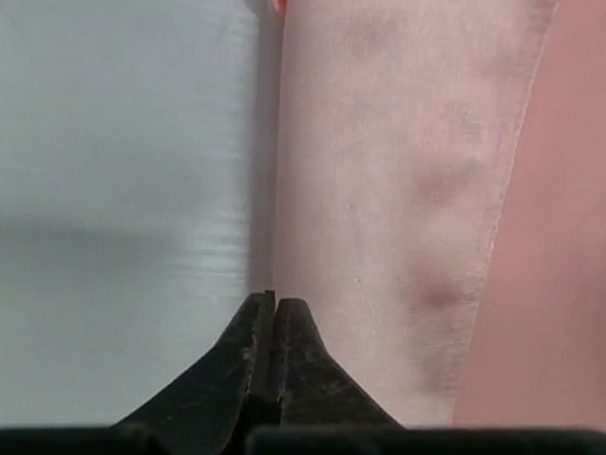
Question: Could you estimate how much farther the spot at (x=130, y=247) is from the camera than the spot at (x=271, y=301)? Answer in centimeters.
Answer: The spot at (x=130, y=247) is 3.9 cm farther back.

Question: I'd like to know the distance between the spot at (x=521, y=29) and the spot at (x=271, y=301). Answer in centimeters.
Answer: Around 10.8 cm.

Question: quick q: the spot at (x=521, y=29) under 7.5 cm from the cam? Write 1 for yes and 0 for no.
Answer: 0

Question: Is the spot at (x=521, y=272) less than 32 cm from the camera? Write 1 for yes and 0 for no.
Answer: 1

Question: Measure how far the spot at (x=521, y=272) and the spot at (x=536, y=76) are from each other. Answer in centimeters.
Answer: Around 6.5 cm, point to point.

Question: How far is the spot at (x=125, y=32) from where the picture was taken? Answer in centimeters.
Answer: 16.3 cm or so.

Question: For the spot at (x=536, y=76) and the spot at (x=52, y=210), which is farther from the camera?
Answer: The spot at (x=536, y=76) is more distant.

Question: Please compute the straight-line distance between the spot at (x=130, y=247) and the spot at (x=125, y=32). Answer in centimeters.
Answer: That's roughly 5.6 cm.

